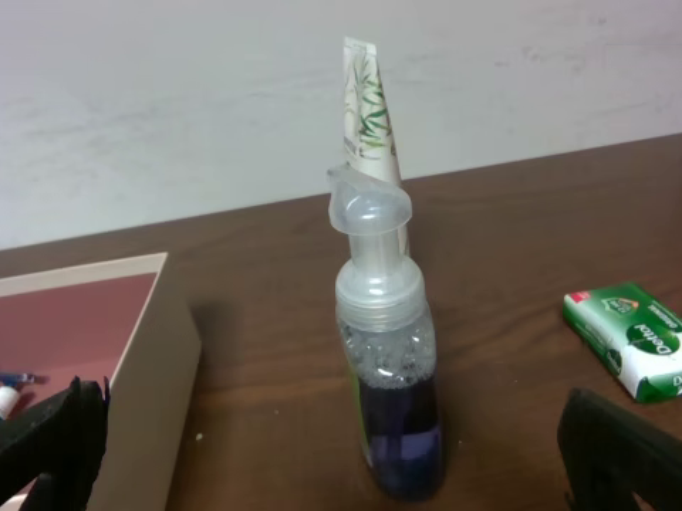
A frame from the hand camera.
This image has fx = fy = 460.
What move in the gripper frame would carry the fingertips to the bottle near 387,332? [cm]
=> right by 2.3; down by 4.1; forward by 9.3
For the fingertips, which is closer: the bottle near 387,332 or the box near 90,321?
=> bottle
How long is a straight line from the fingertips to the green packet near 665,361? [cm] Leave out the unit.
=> 26.9
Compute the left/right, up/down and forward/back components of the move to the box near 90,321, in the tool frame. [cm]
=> left by 18.6; down by 12.2; forward by 22.4
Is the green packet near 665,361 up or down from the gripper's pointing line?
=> down
